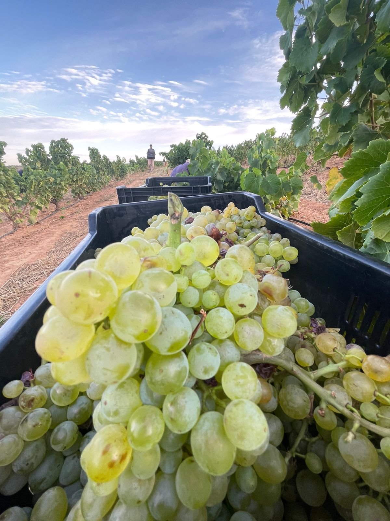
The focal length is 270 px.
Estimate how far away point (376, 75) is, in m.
0.648
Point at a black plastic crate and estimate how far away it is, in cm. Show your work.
Pixel: (163, 190)
Edges: (117, 194), (210, 183)
Size in pixels = √((210 - 117)² + (194 - 183)²) = 94 px
Actual size ≈ 38.0 cm
Distance = focal length × actual size / size in pixels = 270 × 38.0 / 94 = 109.1 cm
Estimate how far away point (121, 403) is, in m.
0.332
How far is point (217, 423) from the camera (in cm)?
33.0
